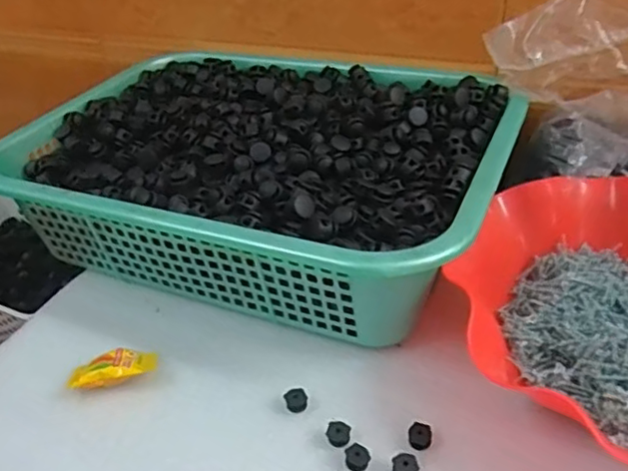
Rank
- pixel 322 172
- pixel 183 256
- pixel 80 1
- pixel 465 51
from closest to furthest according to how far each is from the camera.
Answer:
pixel 183 256 < pixel 322 172 < pixel 465 51 < pixel 80 1

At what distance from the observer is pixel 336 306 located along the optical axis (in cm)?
38.7

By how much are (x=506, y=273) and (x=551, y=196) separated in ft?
0.226

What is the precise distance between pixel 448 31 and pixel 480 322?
0.293 m

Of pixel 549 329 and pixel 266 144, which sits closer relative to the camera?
pixel 549 329

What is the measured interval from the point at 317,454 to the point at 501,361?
0.120m

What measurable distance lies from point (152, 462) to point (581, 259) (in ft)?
1.031

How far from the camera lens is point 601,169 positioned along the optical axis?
0.418 m

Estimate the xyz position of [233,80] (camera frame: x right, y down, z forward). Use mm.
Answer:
(-79, -151, 587)

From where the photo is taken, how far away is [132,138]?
1.744 feet

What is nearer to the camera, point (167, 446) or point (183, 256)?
point (167, 446)

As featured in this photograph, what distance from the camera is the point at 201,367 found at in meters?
0.408

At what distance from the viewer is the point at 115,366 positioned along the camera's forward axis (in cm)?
39.3

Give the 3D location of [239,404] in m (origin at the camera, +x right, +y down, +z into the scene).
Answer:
(-0.048, 0.107, 0.383)

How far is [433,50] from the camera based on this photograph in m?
0.575

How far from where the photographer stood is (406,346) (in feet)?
1.372

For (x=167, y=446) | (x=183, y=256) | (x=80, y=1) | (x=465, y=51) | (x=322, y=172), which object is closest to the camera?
(x=167, y=446)

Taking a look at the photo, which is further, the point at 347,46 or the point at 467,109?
the point at 347,46

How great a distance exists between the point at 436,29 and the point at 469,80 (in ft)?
0.214

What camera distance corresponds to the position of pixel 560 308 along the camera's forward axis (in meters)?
0.399

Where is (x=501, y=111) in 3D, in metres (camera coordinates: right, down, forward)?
(0.146, -0.097, 0.487)

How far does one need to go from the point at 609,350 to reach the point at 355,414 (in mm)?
153

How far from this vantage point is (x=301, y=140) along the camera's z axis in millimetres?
485
